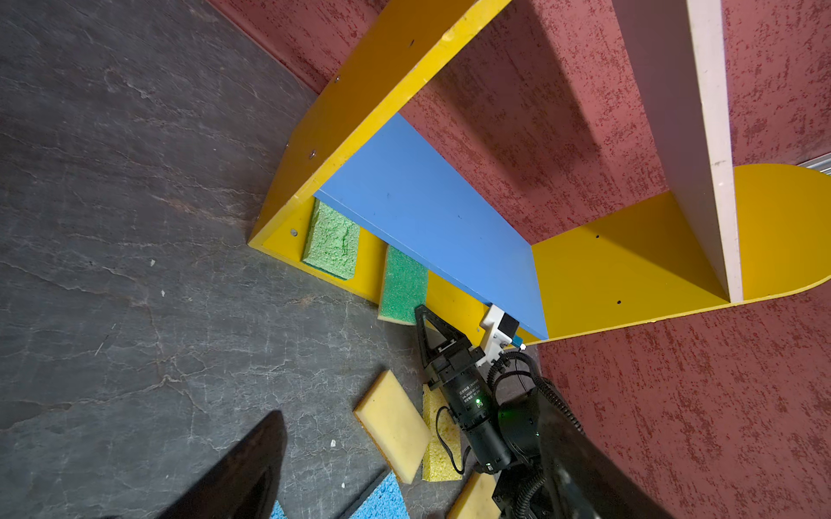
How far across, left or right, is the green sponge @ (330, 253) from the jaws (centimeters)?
Left by 11 centimeters.
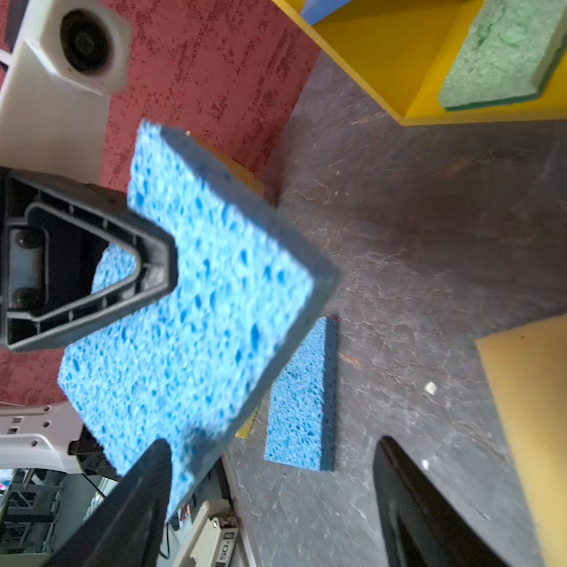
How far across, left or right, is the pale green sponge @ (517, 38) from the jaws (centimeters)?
Right by 17 centimeters.
